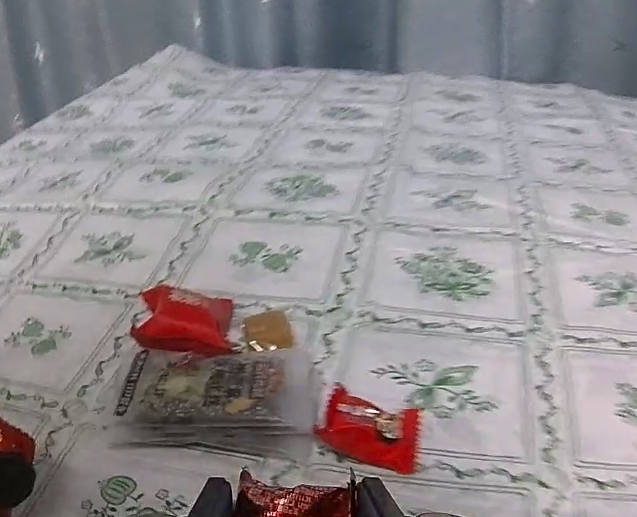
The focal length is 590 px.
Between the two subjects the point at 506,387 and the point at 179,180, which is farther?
the point at 179,180

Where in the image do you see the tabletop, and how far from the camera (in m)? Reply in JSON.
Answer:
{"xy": [457, 210], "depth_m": 0.381}

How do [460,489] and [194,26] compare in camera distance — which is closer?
[460,489]

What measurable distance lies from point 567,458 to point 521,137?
1.136 feet

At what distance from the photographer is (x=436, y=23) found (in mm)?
682

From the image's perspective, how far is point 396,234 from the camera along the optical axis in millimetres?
356

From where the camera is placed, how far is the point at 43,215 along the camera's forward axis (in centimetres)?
40.8

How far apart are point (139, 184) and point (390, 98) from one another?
0.283 meters

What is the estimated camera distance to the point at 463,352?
267 mm

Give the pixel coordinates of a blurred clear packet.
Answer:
(214, 398)

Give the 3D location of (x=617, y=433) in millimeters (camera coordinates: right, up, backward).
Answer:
(124, -68, -219)

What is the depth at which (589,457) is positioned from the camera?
0.689 feet

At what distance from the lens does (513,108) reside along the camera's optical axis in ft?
1.881

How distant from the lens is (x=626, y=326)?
277mm

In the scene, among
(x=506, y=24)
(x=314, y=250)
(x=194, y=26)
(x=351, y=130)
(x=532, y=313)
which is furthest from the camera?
(x=194, y=26)

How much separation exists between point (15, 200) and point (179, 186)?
141 millimetres

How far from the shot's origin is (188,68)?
72.3 cm

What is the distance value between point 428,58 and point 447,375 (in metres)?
0.544

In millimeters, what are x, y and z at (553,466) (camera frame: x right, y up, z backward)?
(90, -76, -208)
